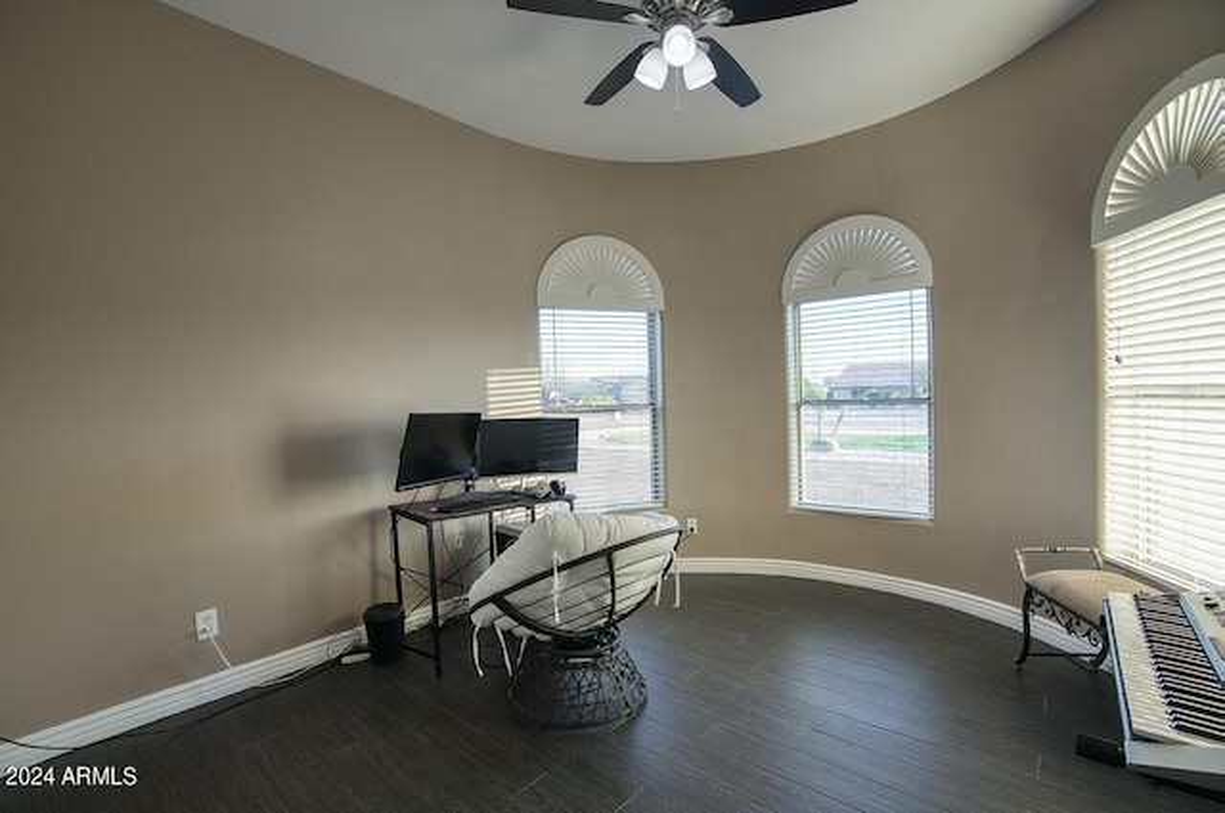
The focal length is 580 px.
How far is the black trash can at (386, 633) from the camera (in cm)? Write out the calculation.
Edges: (384, 601), (384, 665)
Real size ≈ 33.7 cm
Size in the image = 665 - 601 = 64 px
Distance from the camera = focal length × real size / size in the image = 580 × 33.7 / 64 = 305.4 cm
